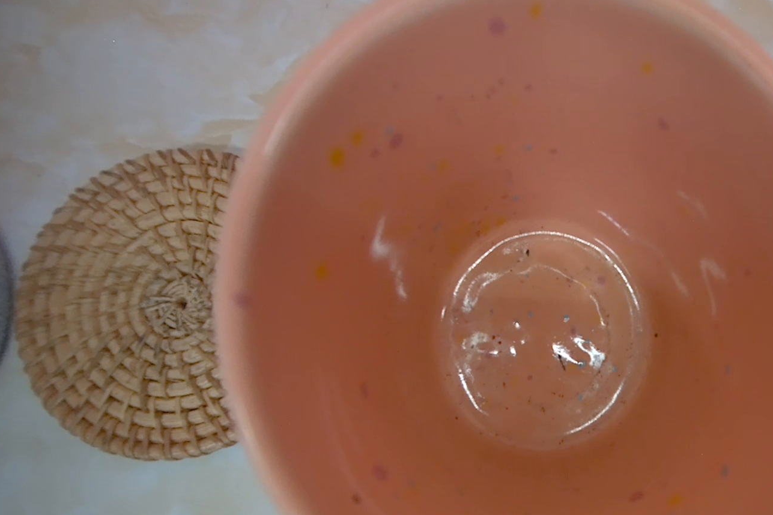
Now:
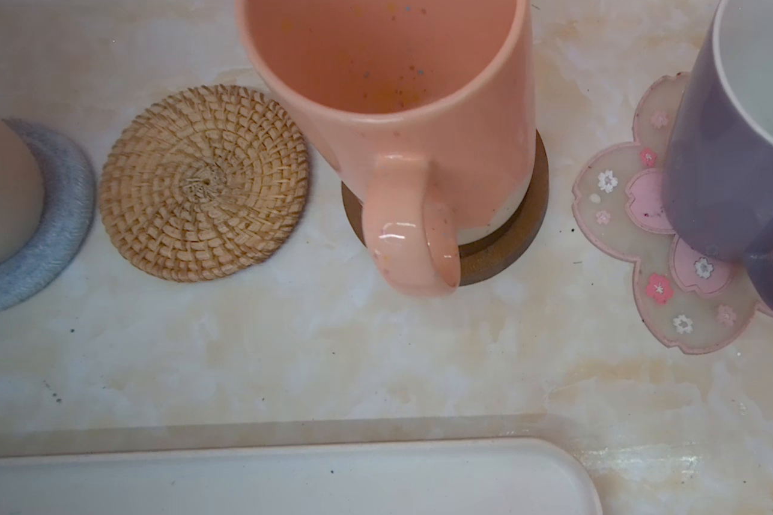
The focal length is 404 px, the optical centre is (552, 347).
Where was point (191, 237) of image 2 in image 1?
[156, 392]
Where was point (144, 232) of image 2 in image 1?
[85, 378]
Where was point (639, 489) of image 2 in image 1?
out of view
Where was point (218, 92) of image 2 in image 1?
[203, 161]
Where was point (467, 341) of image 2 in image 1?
out of view
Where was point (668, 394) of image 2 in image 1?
out of view
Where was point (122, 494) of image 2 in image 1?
out of view
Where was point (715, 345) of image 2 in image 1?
out of view
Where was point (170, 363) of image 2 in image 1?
out of view
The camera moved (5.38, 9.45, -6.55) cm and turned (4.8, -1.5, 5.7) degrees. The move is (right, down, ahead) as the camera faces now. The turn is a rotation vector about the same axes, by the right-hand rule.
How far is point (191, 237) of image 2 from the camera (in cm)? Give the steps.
Same point in image 1: (156, 392)
Lens distortion: small, but non-square pixels can throw off triangulation
Depth ≈ 21.1 cm
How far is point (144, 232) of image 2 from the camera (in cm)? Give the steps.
Same point in image 1: (85, 378)
Lens distortion: small, but non-square pixels can throw off triangulation
Depth ≈ 21.1 cm
